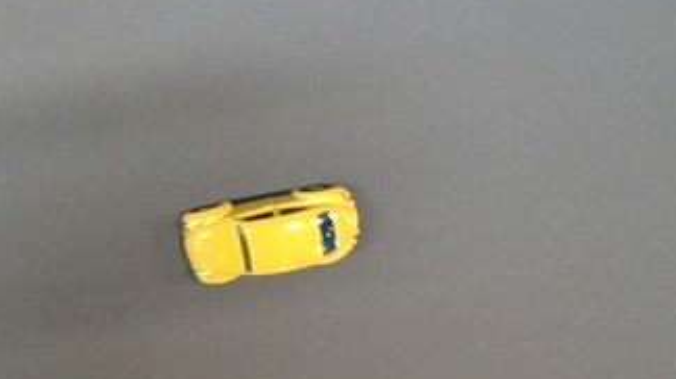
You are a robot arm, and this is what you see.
I'm curious how wide the yellow beetle car is. (Unit: metres)
It's about 0.047 m across.

